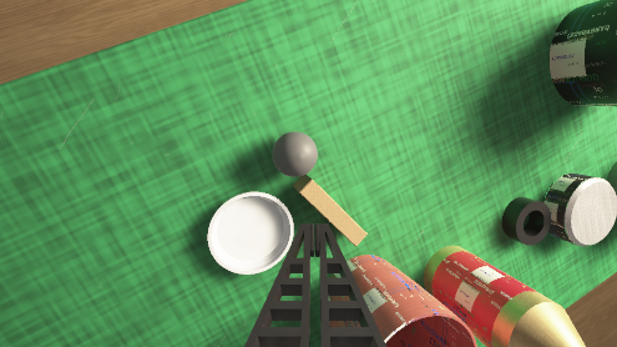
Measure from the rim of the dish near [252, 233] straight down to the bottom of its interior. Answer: 1.0 cm
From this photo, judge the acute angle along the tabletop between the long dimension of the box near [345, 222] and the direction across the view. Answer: 46°
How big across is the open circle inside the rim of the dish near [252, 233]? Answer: 7.0 cm
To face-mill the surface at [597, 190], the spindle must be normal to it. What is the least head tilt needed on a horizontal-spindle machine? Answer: 90°
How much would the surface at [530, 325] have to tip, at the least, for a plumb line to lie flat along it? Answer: 34°
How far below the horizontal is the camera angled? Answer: 70°
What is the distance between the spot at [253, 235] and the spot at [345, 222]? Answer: 8.6 cm
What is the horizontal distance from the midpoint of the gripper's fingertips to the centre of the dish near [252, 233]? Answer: 5.9 cm
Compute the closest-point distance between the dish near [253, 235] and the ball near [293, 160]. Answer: 2.3 cm
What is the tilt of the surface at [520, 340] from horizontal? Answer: 56°
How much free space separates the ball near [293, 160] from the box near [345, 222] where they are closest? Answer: 0.5 cm
